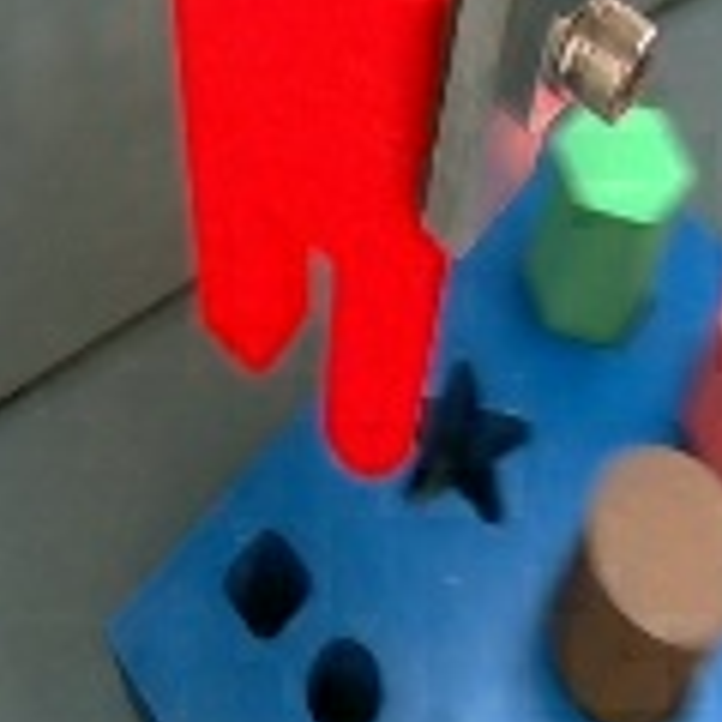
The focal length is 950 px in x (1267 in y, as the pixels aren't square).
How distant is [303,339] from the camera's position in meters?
0.385

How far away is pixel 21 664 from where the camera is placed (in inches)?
12.82

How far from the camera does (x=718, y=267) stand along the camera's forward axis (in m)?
0.349

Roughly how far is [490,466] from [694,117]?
0.683ft

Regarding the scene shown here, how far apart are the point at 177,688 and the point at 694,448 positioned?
0.168m

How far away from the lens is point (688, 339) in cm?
33.6

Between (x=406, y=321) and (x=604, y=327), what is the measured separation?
17.8 centimetres

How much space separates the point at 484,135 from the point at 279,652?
189mm

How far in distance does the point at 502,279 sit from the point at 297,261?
0.544 feet

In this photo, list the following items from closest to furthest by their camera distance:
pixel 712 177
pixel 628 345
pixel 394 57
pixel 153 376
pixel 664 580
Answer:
pixel 394 57 → pixel 664 580 → pixel 628 345 → pixel 153 376 → pixel 712 177

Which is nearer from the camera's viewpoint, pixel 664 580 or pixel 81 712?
pixel 664 580

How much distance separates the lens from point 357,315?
0.168m

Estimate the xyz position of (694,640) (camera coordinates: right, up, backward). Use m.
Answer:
(0.079, -0.049, -0.238)

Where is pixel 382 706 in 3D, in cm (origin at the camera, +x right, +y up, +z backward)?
(0.5, -7.3, -27.9)

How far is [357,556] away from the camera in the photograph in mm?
296

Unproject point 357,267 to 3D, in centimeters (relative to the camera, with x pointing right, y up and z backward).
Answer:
(-0.1, 1.2, -15.8)

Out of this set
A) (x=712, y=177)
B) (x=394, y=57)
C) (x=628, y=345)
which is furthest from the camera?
(x=712, y=177)

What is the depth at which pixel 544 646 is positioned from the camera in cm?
28.8

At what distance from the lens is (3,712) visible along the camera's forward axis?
0.319 m

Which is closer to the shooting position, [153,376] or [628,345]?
[628,345]

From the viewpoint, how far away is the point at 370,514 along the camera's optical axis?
302mm

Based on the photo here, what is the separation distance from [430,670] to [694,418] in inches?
4.00
